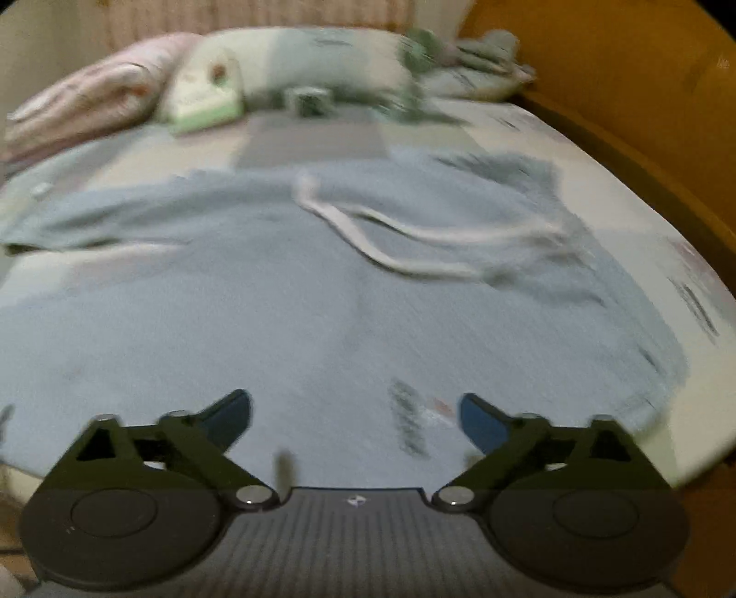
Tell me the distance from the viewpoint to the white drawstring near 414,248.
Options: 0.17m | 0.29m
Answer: 0.29m
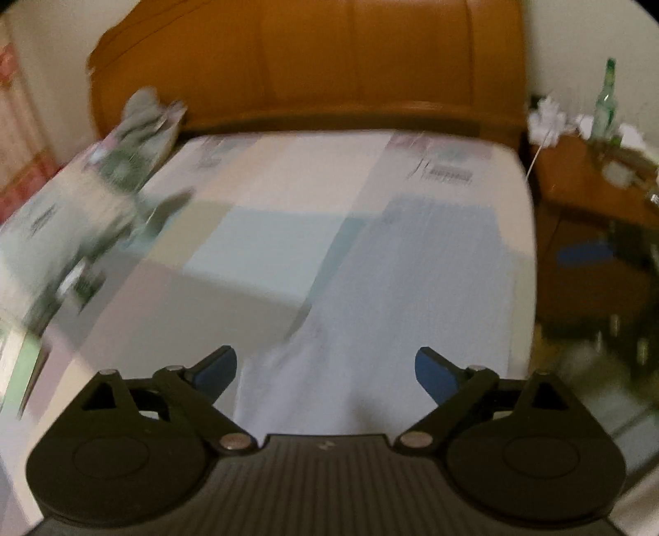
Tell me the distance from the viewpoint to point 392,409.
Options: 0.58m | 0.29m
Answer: 0.29m
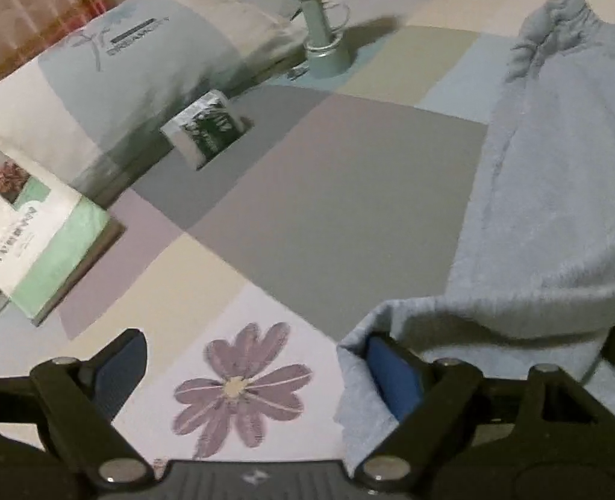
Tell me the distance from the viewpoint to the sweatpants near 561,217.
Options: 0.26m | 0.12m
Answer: 0.26m
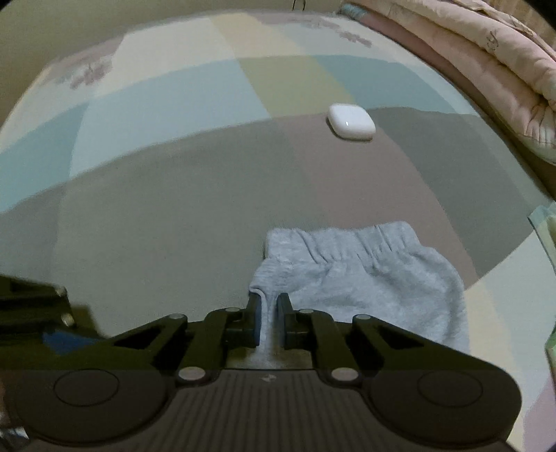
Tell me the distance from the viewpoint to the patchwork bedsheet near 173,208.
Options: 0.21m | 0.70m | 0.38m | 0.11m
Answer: 0.21m
